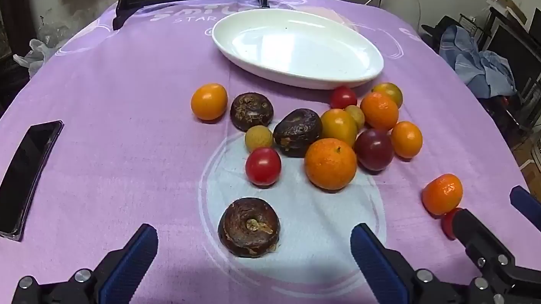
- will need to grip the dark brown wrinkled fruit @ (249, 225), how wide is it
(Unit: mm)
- about 41 mm
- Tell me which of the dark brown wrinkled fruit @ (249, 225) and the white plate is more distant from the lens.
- the white plate
